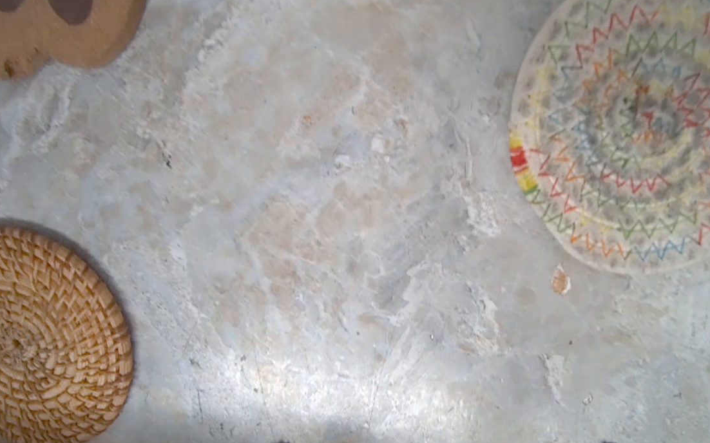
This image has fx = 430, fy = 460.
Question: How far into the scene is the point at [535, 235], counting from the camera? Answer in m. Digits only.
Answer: 0.170

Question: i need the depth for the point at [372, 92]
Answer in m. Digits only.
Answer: 0.173

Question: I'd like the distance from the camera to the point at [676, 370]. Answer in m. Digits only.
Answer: 0.165

